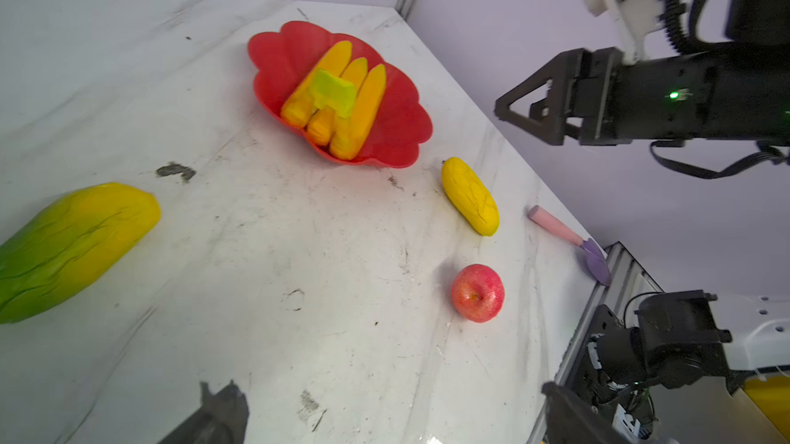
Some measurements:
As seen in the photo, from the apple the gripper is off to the left.
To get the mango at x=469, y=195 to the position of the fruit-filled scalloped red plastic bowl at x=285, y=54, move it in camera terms 254mm to the left, 174mm up and 29mm back.
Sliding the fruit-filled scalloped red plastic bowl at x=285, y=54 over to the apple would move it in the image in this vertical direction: down.
